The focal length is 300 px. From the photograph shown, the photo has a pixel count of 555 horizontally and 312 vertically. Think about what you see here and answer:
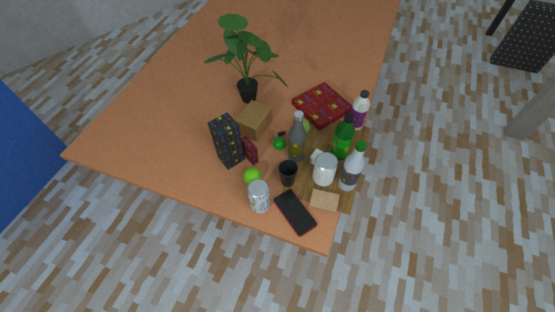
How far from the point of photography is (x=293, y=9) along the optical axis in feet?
5.523

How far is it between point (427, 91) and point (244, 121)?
1.703 metres

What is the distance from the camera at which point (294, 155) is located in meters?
1.064

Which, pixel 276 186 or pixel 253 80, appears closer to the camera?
pixel 276 186

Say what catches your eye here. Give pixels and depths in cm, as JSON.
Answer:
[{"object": "cup", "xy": [287, 170], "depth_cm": 104.1}, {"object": "box", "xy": [254, 120], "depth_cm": 111.8}, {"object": "bottle", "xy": [297, 138], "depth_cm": 98.3}]

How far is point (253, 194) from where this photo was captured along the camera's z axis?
894 millimetres

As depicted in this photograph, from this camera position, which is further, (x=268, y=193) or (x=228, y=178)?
(x=228, y=178)

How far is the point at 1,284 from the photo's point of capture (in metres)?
1.486

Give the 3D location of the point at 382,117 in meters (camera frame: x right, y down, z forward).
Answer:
(0.734, -0.266, 2.087)

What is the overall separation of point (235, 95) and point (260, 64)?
230mm

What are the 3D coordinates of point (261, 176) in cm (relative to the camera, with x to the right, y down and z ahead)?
(-5.7, 7.2, 107.0)

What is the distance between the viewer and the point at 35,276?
1.506 metres

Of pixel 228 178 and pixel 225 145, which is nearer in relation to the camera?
pixel 225 145

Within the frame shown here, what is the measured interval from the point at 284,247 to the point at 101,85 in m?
1.869

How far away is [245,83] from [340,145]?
479mm

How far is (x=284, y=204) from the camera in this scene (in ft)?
3.271

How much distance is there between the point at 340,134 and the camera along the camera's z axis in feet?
3.247

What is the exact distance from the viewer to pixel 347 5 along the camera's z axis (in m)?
1.701
